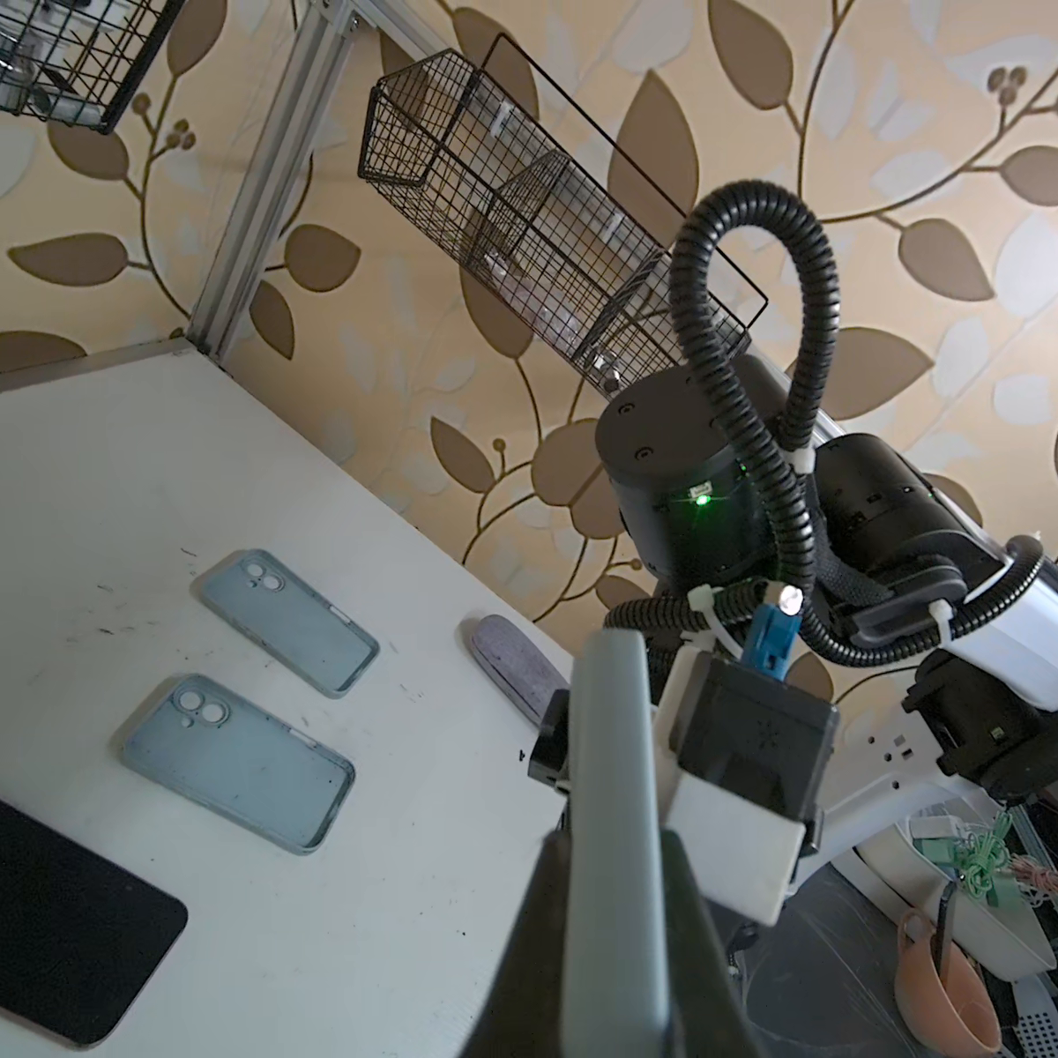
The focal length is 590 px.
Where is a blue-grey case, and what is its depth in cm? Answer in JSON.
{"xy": [259, 597], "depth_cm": 53.4}
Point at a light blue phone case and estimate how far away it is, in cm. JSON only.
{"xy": [206, 743], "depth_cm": 43.5}
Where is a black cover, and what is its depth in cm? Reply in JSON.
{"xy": [25, 920], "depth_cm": 31.8}
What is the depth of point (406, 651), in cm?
60.8
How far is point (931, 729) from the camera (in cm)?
42.9
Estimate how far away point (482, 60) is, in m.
0.58
